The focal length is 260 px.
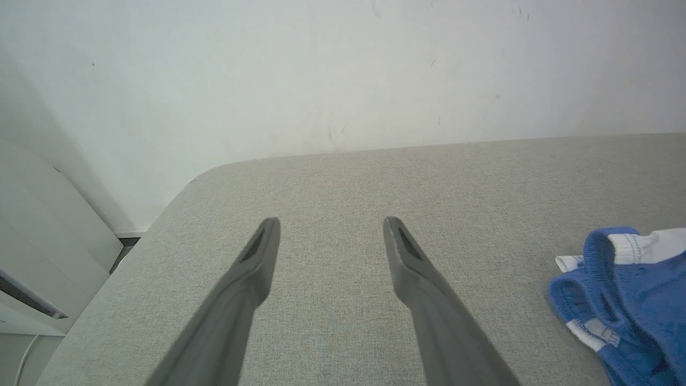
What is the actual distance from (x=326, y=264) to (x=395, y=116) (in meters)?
0.449

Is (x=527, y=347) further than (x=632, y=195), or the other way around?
(x=632, y=195)

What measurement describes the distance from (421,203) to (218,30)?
1.734 ft

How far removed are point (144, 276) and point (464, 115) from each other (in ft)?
2.198

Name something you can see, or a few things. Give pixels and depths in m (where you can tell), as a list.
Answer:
- plain white wall (321, 69): 0.568 m
- pale panel (34, 254)

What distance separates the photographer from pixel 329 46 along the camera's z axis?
21.24 inches

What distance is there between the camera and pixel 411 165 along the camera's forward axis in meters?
0.429

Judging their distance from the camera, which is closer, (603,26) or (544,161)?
(544,161)

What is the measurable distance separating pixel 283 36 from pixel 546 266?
0.573 meters

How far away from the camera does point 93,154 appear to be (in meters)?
0.728

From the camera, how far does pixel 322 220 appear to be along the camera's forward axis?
0.340 m

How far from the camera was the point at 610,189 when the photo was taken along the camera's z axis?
1.052 ft

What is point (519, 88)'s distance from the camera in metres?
0.570

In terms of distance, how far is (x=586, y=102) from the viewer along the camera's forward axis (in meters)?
0.579

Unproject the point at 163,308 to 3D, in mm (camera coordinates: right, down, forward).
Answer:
(-188, 128, 276)

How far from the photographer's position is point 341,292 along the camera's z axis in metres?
0.255

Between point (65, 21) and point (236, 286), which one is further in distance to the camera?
point (65, 21)

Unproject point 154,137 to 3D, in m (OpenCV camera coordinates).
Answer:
(-0.492, -0.134, 0.689)
